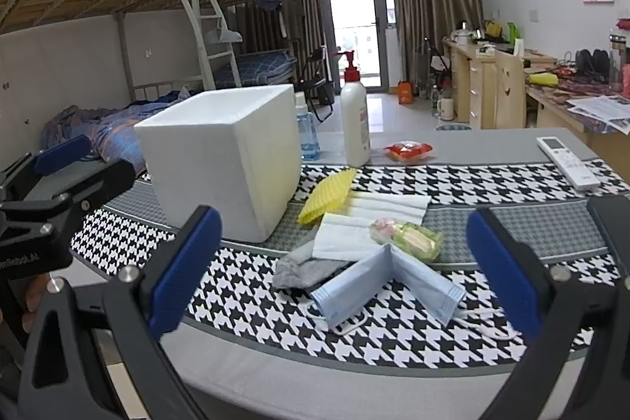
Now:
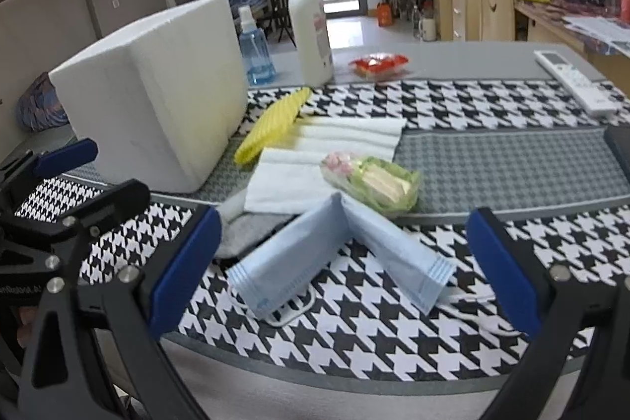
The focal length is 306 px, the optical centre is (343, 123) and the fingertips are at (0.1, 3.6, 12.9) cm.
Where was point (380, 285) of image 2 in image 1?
[413, 308]
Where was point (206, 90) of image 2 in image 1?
[276, 164]
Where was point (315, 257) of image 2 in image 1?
[369, 289]
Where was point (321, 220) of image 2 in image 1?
[376, 262]
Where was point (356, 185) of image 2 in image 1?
[397, 242]
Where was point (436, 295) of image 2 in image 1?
[452, 310]
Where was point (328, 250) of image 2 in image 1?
[377, 285]
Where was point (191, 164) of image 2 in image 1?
[264, 221]
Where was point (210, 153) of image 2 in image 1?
[276, 214]
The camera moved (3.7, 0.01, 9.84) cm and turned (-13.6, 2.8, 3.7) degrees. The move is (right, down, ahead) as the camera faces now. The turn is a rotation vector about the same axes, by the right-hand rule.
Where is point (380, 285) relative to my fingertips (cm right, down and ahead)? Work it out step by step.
Match in image 1: (413, 308)
Lens distortion: too large to triangulate
Depth: about 17.8 cm
Right of the camera: about 2.4 cm
Down from the camera: about 10.6 cm
Offset = (right, down, depth) - fingertips = (2.4, 10.6, 17.8) - (0.1, 3.6, 12.9) = (2.3, 7.0, 4.9) cm
Between the fingers? no
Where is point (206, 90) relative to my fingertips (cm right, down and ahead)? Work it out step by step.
Match in image 1: (276, 164)
Lens distortion: too large to triangulate
Depth: about 29.7 cm
Right of the camera: about -14.4 cm
Down from the camera: about -3.5 cm
Offset = (right, down, depth) - fingertips = (-14.4, -3.5, 29.7) - (0.1, 3.6, 12.9) = (-14.5, -7.1, 16.8) cm
Between the fingers? no
